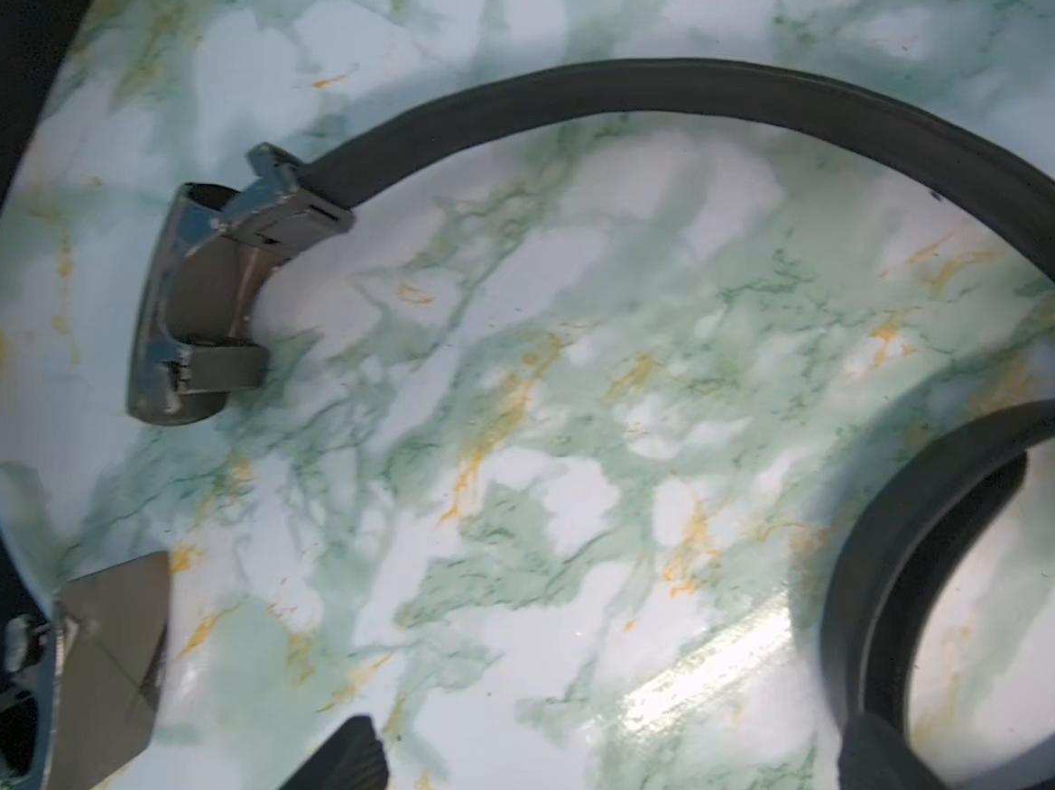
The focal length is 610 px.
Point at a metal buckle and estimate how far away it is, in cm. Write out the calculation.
Location: (231, 236)
Opposite edges: (142, 420), (293, 158)
Apparent size = sqrt((293 - 142)**2 + (420 - 158)**2) = 302 px
Actual size ~ 8.2 cm
Distance from the camera = focal length * actual size / apparent size = 610 * 8.2 / 302 = 16.6 cm
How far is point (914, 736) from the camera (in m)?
0.223
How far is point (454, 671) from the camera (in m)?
0.217
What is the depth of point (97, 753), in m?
0.194
